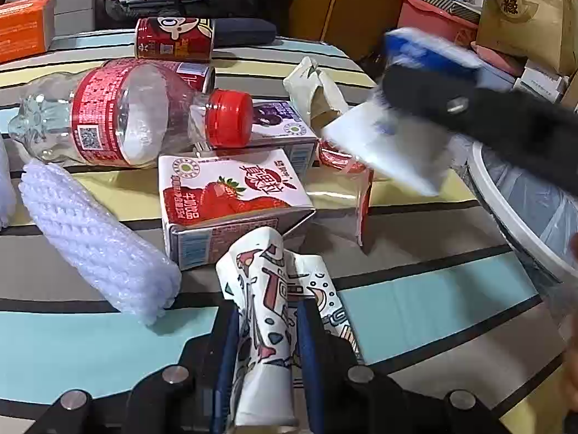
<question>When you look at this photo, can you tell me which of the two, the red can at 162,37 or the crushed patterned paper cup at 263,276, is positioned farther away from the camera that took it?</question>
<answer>the red can</answer>
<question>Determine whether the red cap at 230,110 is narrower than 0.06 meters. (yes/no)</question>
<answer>yes</answer>
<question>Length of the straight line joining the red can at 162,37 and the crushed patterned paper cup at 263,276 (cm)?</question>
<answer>29.6 centimeters</answer>
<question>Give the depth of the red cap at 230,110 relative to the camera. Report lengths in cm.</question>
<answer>15.5 centimeters</answer>
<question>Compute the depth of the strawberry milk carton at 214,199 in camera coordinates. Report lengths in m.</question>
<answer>0.158 meters</answer>
